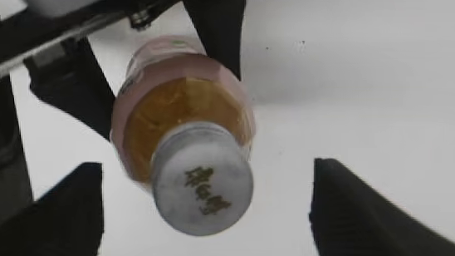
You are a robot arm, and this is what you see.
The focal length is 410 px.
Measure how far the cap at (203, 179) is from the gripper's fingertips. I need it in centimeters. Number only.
0.9

